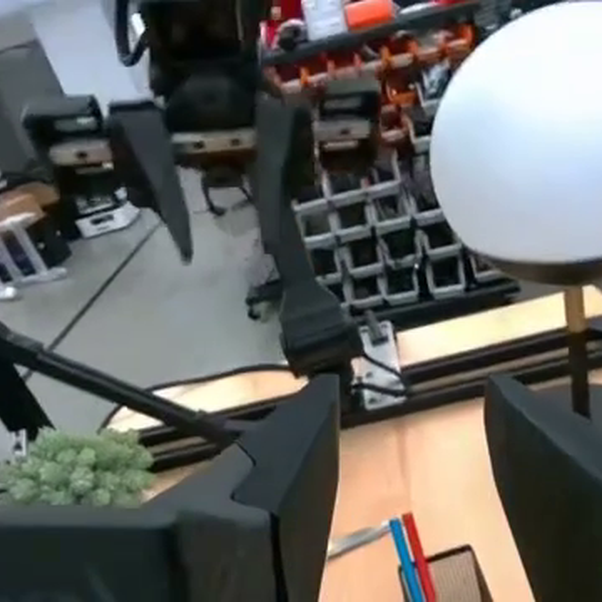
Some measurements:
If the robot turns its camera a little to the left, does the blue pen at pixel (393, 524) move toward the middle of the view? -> No
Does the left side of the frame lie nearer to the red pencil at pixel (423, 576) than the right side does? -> No
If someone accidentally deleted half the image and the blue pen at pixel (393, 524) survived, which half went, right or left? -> Left
